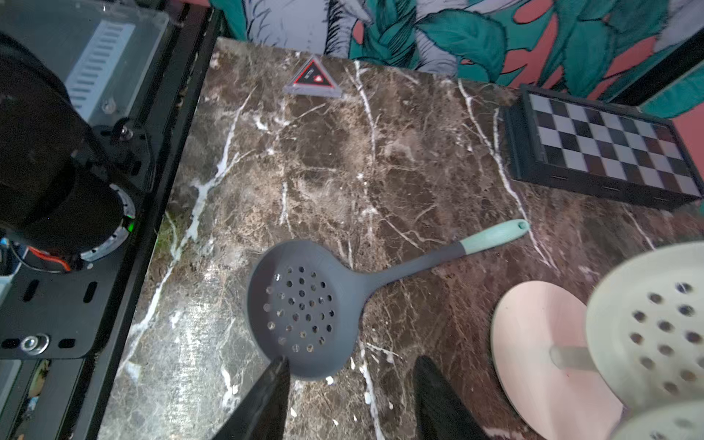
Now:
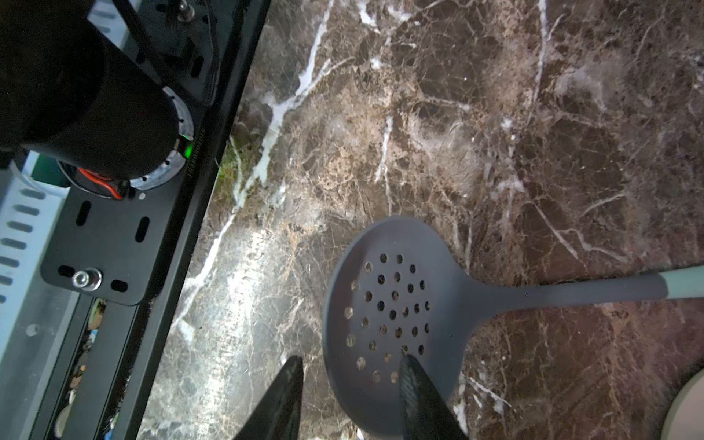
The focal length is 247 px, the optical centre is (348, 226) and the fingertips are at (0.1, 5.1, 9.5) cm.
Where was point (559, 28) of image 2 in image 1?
[379, 121]
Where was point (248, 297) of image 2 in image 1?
[188, 328]
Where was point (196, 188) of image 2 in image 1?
[138, 253]
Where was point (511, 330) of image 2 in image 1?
[388, 303]
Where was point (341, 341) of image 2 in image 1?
[263, 328]
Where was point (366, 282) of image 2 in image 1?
[277, 287]
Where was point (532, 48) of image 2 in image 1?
[367, 133]
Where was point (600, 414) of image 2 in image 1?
[454, 343]
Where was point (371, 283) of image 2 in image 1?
[282, 287]
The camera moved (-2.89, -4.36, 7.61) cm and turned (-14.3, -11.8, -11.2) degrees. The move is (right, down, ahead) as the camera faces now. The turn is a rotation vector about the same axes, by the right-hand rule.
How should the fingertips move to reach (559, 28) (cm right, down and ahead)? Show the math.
Match in image 1: (379, 121)
Lens distortion: small
With the camera's turn undone = (379, 121) rotated by (14.3, 11.8, 11.2) degrees = (474, 44)
Shift in x = 474 - 559 = -85 px
Pixels from centre = 474 - 348 = 126 px
Depth = (focal length * move right - pixels from centre * move ahead) / shift = (247 * (-2.89) - 126 * 7.61) / (-85) = (-713.83 - 958.86) / (-85) = -1672.69 / (-85) = 19.7 cm
Right of the camera ~ 16.9 cm
Down from the camera ~ -14.8 cm
Offset = (right, down, depth) - fingertips = (16.9, -14.8, 19.7) - (0.1, 5.1, 9.5) = (16.8, -19.9, 10.2) cm
Is that point where the fingertips would close? no
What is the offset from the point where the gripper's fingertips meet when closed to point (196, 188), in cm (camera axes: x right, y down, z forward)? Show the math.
Match in image 1: (138, 253)
Lens distortion: small, but non-square pixels can throw off triangulation
Depth ~ 17.0 cm
Right of the camera ~ -10.5 cm
Down from the camera ~ -2.4 cm
Offset = (right, down, depth) - fingertips = (-10.5, -2.4, 17.0) - (0.1, 5.1, 9.5) = (-10.6, -7.5, 7.5) cm
Is that point where the fingertips would close? no
